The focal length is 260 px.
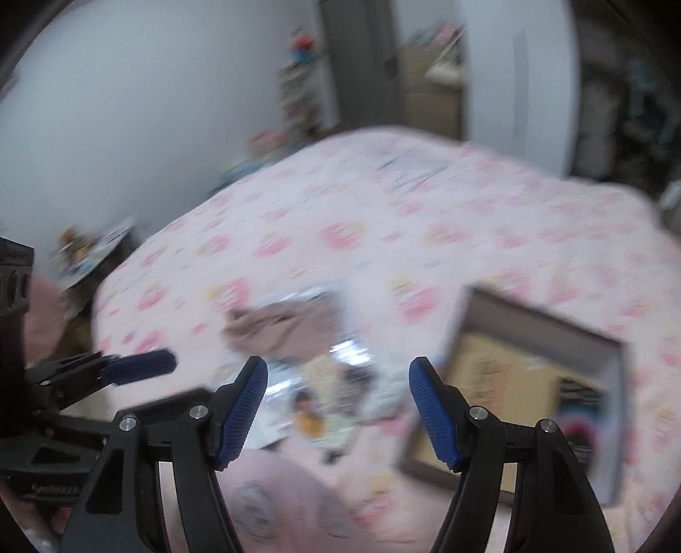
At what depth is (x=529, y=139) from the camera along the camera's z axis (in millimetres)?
1115

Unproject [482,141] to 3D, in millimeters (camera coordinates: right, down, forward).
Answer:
(961, -988, 1359)

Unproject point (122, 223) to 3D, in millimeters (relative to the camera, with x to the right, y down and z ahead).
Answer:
(-1342, -407, 1187)

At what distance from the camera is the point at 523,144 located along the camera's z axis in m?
1.171

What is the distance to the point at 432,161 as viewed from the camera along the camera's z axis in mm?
833

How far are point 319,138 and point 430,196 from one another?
1882 millimetres

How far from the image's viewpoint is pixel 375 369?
12.89 inches

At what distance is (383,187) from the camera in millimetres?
701

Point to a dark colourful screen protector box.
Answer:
[583,409]

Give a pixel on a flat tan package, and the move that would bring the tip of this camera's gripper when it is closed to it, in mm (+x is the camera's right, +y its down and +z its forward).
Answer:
(502, 383), offset (212, 85, 148)

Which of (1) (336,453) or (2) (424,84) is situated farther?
(2) (424,84)

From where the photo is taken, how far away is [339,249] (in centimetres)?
51.7

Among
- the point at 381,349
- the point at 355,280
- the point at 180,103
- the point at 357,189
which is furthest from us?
the point at 180,103

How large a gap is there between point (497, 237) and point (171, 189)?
6.368ft

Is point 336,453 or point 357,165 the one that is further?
point 357,165

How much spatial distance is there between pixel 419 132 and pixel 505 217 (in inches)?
59.29

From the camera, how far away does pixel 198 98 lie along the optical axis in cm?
132.8

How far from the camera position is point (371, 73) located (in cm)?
170.4

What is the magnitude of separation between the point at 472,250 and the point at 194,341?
0.552 metres
